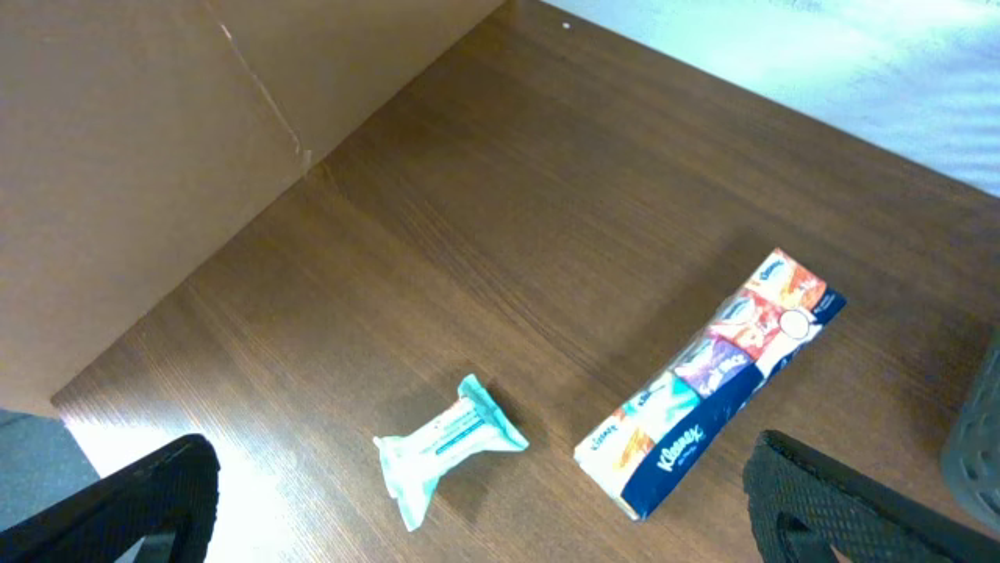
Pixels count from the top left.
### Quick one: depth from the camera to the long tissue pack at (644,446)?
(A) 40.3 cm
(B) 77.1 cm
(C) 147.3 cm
A

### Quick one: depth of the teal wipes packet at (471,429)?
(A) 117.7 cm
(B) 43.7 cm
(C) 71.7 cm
B

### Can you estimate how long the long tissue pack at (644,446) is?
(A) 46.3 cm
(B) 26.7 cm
B

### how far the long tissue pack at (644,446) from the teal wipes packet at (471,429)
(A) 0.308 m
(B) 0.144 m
B

